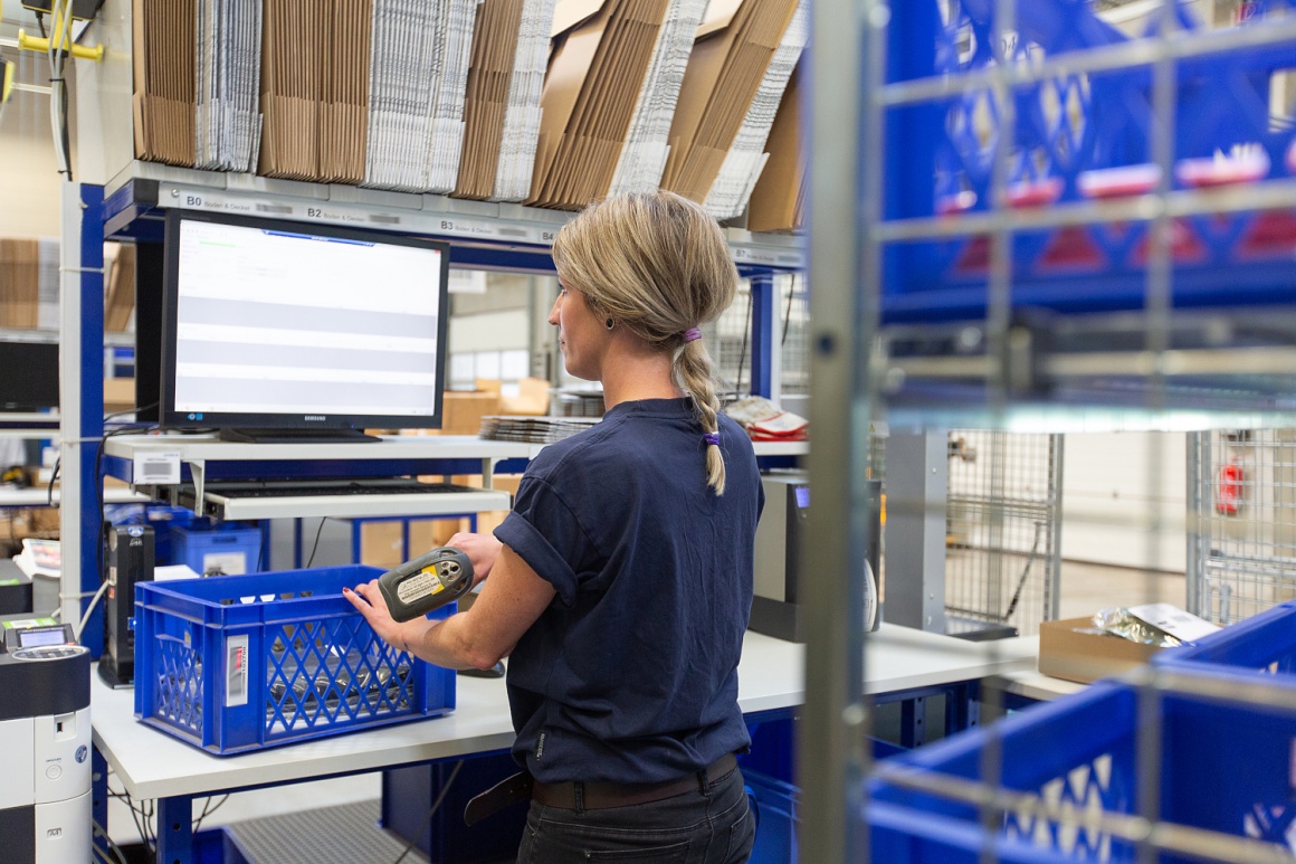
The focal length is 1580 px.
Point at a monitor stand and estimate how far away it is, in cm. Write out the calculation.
Location: (294, 436)
Endpoints: (217, 436), (381, 438)
Size in pixels = √((381 − 217)² + (438 − 436)²) = 164 px
Real size ≈ 28.2 cm
Depth = focal length × real size ÷ size in pixels = 1580 × 28.2 ÷ 164 = 271.7 cm
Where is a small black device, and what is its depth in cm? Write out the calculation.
Location: (123, 599)
Endpoints: (114, 686), (132, 525)
Size in pixels = √((132 − 114)² + (686 − 525)²) = 162 px
Real size ≈ 25.7 cm
Depth = focal length × real size ÷ size in pixels = 1580 × 25.7 ÷ 162 = 250.7 cm
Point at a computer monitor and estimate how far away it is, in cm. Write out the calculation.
Location: (301, 330)
Endpoints: (163, 316), (444, 340)
Size in pixels = √((444 − 163)² + (340 − 316)²) = 282 px
Real size ≈ 46.8 cm
Depth = focal length × real size ÷ size in pixels = 1580 × 46.8 ÷ 282 = 262.2 cm
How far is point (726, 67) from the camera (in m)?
2.95
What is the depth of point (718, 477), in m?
2.09
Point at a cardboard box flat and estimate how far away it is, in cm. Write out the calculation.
Location: (782, 169)
Endpoints: (771, 230), (799, 65)
Size in pixels = √((799 − 771)² + (230 − 65)²) = 167 px
Real size ≈ 33.2 cm
Depth = focal length × real size ÷ size in pixels = 1580 × 33.2 ÷ 167 = 314.1 cm
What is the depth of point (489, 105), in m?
2.73
